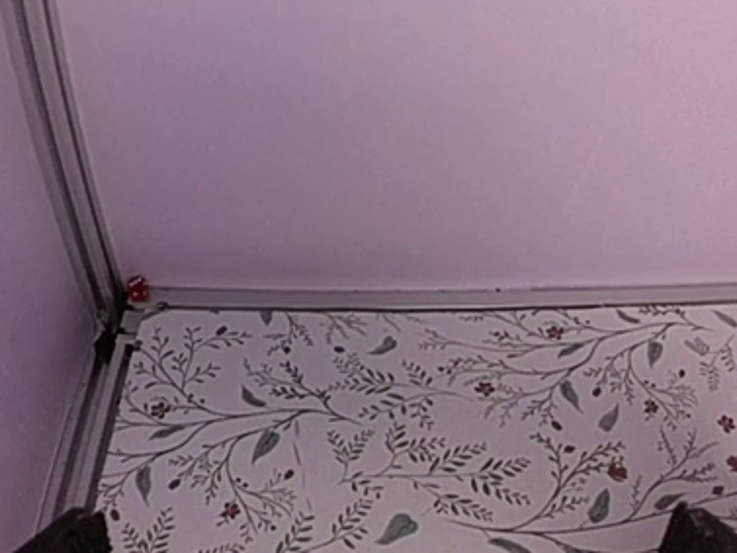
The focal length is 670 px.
more distant: point x=360, y=483 or point x=352, y=190: point x=352, y=190
point x=403, y=231 depth from viewpoint (meters): 0.578
which nearer point x=710, y=106 vs point x=266, y=296: point x=710, y=106
point x=34, y=421 camera range (meters): 0.475
point x=188, y=206 observed depth (meters): 0.554
true distance point x=266, y=296 to point x=360, y=483 (meters): 0.205
